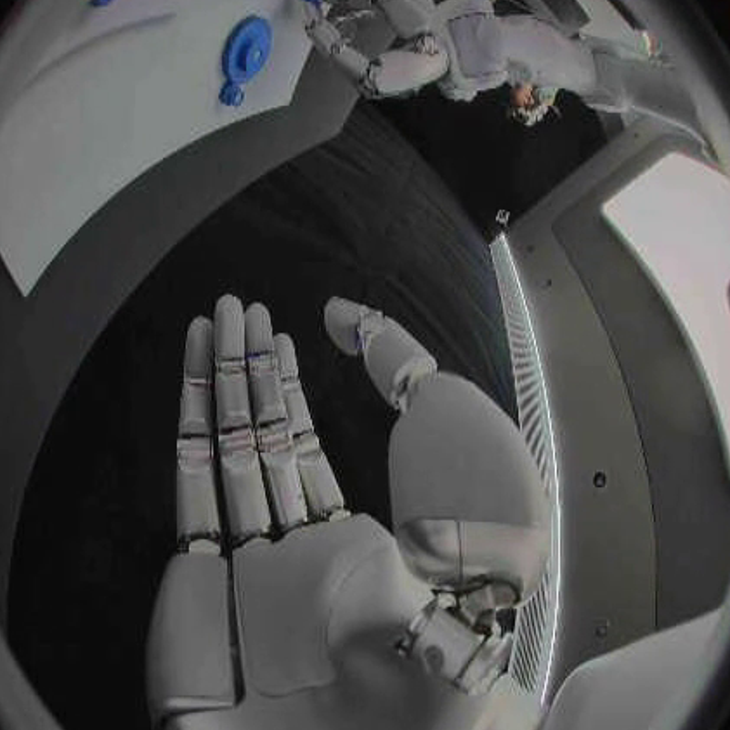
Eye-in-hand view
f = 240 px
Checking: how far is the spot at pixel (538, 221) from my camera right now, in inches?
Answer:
86.3 inches.
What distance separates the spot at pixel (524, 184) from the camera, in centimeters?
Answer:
222.4 centimeters.
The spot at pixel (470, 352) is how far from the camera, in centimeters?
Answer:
134.8 centimeters.
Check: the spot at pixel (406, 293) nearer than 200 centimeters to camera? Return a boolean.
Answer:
True
